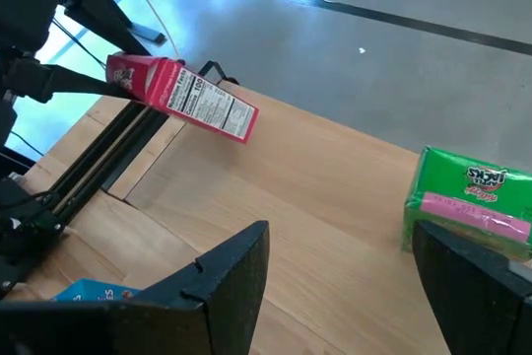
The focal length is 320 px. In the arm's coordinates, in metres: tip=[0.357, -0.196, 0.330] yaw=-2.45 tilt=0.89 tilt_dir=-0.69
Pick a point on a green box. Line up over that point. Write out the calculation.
Green box: at (481, 200)
Where the gripper would land: (379, 305)
Gap right in the image: about 0.065 m
Gap up in the image: about 0.036 m
Image right, in the arm's axes = (cos(yaw), sin(yaw)) = (cos(-2.45), sin(-2.45)) = (-0.770, -0.638)
Image up, in the arm's axes = (-sin(yaw), cos(yaw)) = (0.638, -0.770)
Move = gap right * image right + gap up * image up = 0.065 * (-0.770, -0.638) + 0.036 * (0.638, -0.770) = (-0.027, -0.069) m
Goal = tip + move = (0.357, -0.196) + (-0.027, -0.069) = (0.330, -0.265) m
Length of the move = sqrt((-0.027)^2 + (-0.069)^2) = 0.074 m
Lined up before moving (within 0.02 m)? 0.074 >= 0.02, so no
